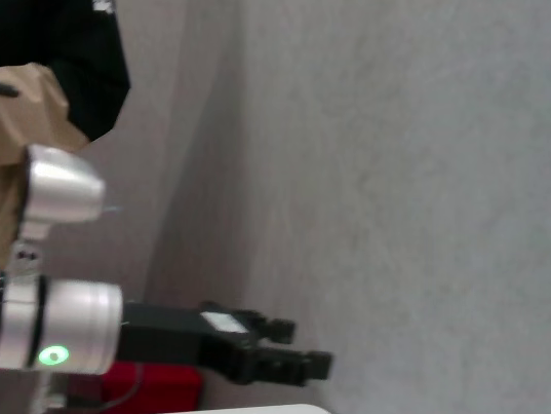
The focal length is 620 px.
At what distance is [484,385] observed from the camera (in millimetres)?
656

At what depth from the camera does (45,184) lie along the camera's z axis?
1.138 feet

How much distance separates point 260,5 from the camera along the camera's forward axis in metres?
1.175

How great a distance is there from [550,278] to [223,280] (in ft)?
2.282

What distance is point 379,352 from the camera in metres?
0.798

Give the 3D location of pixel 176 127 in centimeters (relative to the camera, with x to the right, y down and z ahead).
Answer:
(-23.2, -18.6, 147.0)

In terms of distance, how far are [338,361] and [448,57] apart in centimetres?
42.9

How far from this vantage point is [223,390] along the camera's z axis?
112.0cm

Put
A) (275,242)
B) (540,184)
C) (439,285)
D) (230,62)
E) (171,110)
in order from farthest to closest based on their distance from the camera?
(171,110), (230,62), (275,242), (439,285), (540,184)

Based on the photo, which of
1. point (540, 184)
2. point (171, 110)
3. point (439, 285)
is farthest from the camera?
point (171, 110)

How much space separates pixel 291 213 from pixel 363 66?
0.262 metres

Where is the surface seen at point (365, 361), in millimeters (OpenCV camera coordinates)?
(119, 202, 817)

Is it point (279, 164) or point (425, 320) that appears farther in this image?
point (279, 164)

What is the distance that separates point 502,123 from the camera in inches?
26.34

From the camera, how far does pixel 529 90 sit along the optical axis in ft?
2.111

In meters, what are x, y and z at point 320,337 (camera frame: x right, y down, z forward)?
(0.066, 0.190, 0.906)

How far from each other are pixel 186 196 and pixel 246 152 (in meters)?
0.278

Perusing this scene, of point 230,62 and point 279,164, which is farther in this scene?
point 230,62

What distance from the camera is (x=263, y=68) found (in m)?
1.142

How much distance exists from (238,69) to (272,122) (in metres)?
0.193

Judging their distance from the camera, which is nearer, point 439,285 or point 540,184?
point 540,184

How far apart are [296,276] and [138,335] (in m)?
0.591

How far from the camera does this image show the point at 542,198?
619mm
